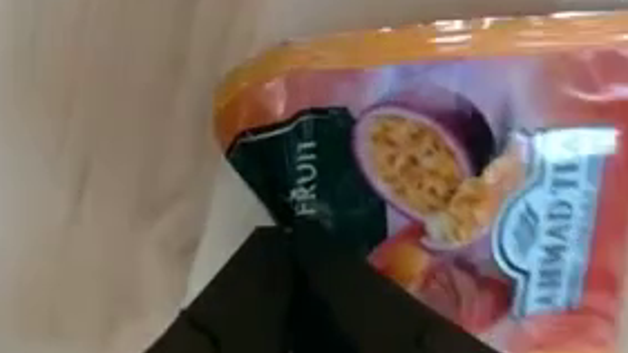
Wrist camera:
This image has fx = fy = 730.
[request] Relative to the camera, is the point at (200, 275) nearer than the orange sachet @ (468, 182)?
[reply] No.
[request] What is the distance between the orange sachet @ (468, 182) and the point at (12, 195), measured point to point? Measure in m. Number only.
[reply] 0.077
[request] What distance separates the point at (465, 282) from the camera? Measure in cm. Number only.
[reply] 12.2
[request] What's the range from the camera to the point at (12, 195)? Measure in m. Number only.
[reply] 0.124
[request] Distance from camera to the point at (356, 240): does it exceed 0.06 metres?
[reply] Yes.
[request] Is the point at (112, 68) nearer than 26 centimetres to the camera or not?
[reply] Yes.
